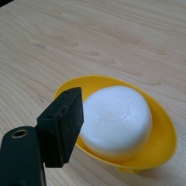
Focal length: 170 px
Q1. What's the camera's distance to the yellow bowl seen at (159, 139), in millimeters? A rough figure will do. Number only.
A1. 140

Q2. The point at (28, 146): more than 100 millimeters from the lens or not? (Y/N)
A2. N.

Q3. For the point at (107, 56) and the point at (98, 130), which is farther from the camera?
A3. point at (107, 56)

Q4. Which is closer to where the photo was taken from, the point at (87, 46) or the point at (72, 119)?
A4. point at (72, 119)

Q5. Depth reading at the point at (34, 105), in millimeters? A rough figure will do. Number only.
A5. 255

Q6. Can you tell how far the point at (70, 57) is from the camera, in millimeters? A rough figure will do. Number only.
A6. 300

